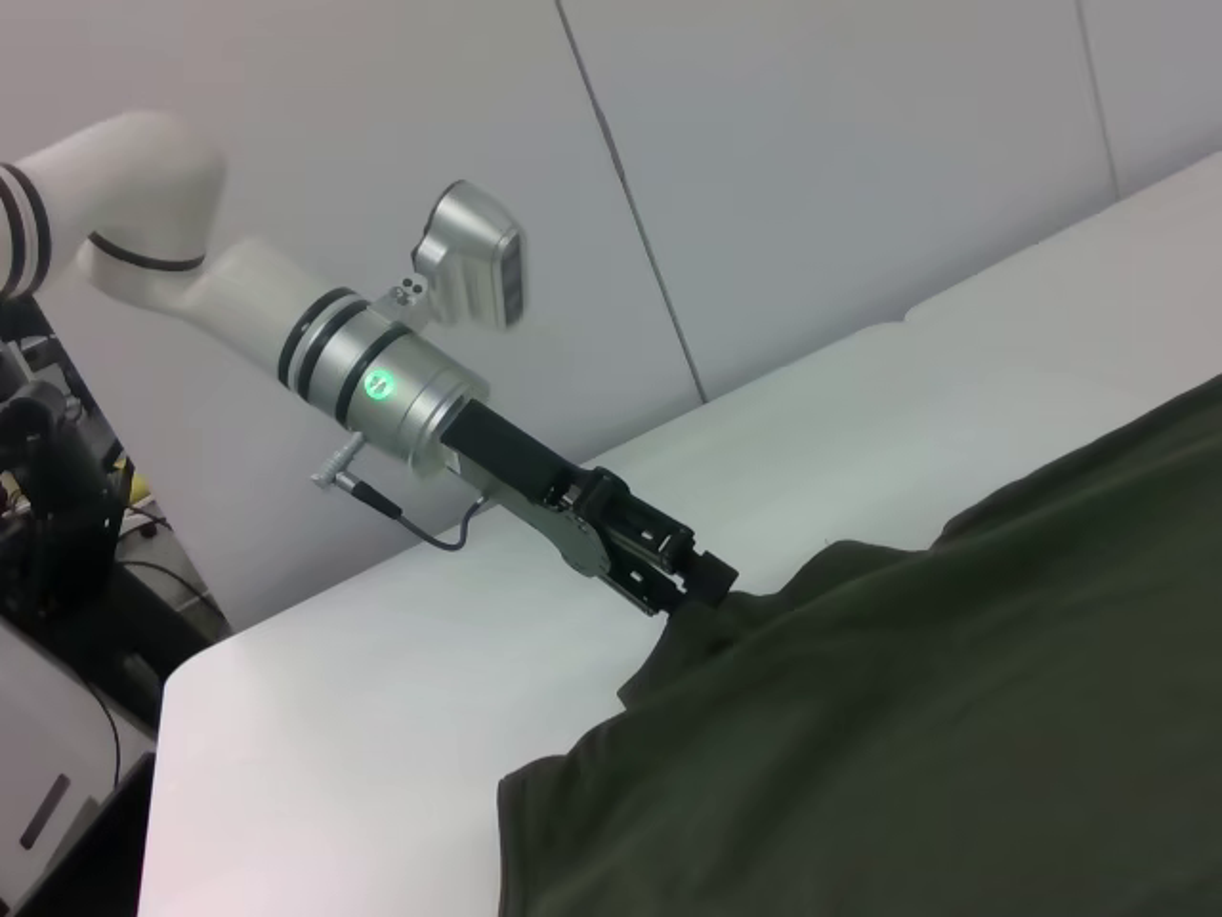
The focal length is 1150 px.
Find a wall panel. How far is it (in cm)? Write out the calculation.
Pixel: (821, 172)
Edges: (637, 199), (1085, 35)
Size in the image = √((1085 - 637)² + (199 - 35)²) = 477 px
True size ≈ 37.6 cm
Depth = focal length × true size / size in the image = 1150 × 37.6 / 477 = 90.6 cm
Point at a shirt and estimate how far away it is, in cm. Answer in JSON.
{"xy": [917, 726], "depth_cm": 45.9}
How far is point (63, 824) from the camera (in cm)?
156.7
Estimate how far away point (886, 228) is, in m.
0.902
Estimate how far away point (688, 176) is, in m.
0.846
